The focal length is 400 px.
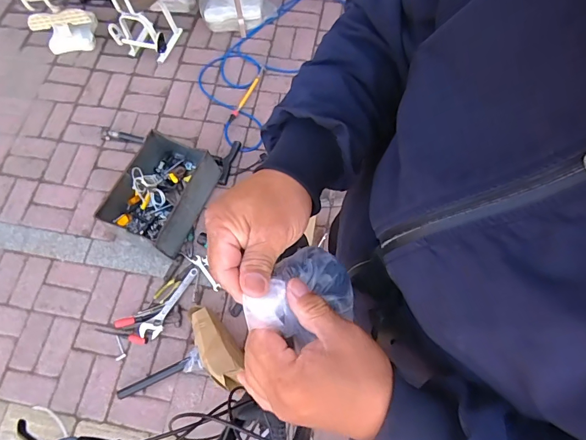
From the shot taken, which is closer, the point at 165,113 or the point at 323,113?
the point at 323,113

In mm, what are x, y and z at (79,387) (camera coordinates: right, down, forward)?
(-691, 543, 1296)

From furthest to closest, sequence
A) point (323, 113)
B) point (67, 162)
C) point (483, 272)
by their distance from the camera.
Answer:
point (67, 162), point (323, 113), point (483, 272)

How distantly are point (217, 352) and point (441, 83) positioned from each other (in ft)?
3.66

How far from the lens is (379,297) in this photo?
1.302 feet

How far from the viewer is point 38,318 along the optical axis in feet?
4.57

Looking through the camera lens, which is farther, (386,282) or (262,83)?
(262,83)

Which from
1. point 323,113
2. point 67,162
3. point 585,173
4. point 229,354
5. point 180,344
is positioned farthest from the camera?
point 67,162

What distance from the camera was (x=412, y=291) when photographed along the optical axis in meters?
0.27

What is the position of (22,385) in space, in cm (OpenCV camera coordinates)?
(-87.3, 53.4, 129.1)

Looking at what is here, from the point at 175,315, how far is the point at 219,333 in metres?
0.21

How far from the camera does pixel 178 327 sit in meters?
1.38

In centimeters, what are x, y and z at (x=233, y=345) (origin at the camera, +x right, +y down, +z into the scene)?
(-18.2, 38.7, 123.2)

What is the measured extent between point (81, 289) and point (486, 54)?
5.014 ft

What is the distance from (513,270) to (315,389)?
0.15 meters

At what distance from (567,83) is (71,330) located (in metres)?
1.54

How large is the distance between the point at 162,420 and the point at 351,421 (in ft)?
3.82

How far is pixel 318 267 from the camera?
0.35 metres

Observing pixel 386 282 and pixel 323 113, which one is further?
pixel 386 282

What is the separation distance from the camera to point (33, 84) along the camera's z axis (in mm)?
1742

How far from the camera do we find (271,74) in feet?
5.79

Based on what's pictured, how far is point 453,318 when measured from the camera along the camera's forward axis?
0.801ft

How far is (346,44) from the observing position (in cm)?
38.3
